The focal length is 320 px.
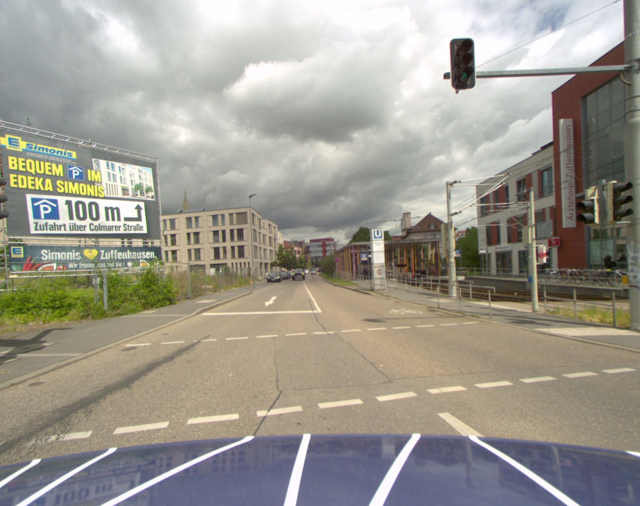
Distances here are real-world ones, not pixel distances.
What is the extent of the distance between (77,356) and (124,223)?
409 inches

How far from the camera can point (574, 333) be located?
7.99m

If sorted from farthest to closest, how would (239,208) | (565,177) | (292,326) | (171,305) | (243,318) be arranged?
(239,208) → (565,177) → (171,305) → (243,318) → (292,326)

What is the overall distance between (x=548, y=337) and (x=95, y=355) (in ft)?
32.8

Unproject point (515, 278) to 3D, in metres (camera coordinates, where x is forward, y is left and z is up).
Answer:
(26.72, -15.69, -2.12)

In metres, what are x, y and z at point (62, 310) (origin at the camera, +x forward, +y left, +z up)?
(10.66, 8.91, -1.96)

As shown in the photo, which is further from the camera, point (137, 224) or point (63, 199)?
point (137, 224)

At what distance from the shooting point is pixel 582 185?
89.6ft

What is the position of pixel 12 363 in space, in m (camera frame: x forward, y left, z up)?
(5.84, 5.92, -2.11)

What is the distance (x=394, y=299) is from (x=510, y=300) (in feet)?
20.3

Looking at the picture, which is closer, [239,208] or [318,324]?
[318,324]

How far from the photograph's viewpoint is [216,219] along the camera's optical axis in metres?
68.1

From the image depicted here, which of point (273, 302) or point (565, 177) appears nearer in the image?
point (273, 302)

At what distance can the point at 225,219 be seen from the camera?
6784 cm

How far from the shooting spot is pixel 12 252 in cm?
2565

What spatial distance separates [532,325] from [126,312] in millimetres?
13194

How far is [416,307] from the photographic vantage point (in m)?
13.7

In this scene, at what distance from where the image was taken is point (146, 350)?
6.89 meters

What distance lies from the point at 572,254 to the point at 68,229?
35160mm

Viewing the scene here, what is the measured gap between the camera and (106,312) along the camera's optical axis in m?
11.0

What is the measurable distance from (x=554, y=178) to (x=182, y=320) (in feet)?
114

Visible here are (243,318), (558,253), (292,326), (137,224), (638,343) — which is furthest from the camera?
(558,253)

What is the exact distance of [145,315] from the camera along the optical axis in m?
12.0
